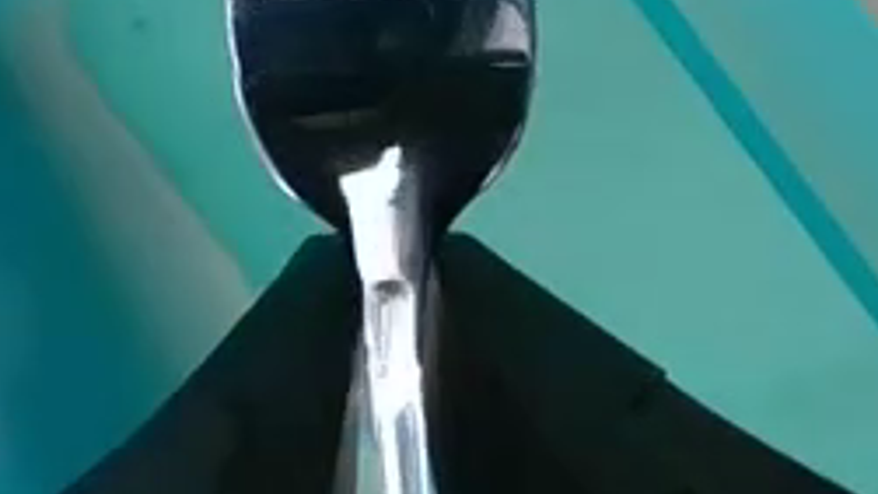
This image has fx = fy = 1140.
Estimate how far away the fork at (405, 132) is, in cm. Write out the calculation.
Physical size ≈ 2.3 cm
Endpoints: (261, 144), (523, 123)
Size in pixels = √((523 − 261)² + (144 − 123)²) = 263 px
Depth = focal length × physical size ÷ size in pixels = 1140 × 2.3 ÷ 263 = 10.0 cm
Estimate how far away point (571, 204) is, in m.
0.164
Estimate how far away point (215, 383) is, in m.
0.072
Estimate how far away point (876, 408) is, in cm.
15.3
